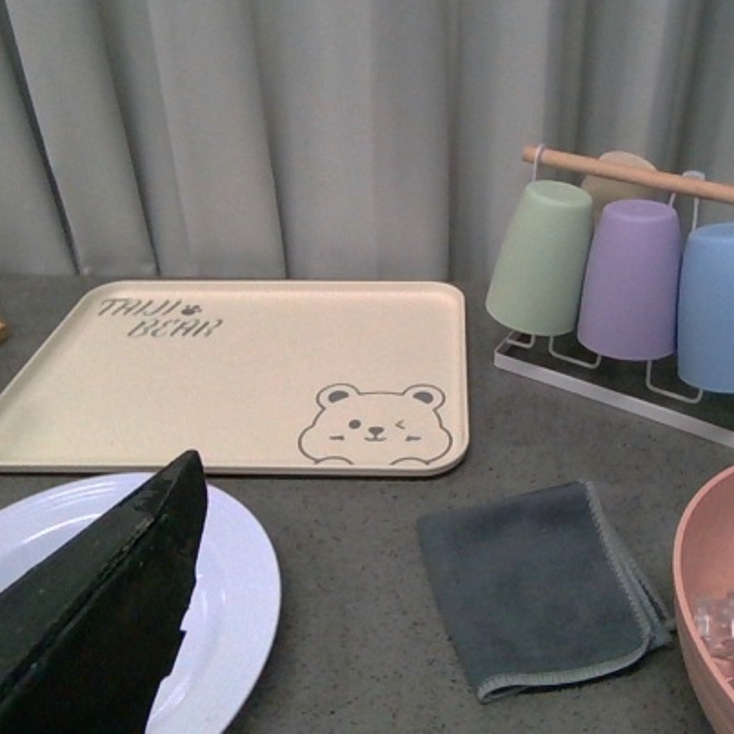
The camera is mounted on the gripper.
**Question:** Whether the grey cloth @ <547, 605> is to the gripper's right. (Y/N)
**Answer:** Y

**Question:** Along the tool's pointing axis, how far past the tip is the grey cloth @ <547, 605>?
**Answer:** 19.8 cm

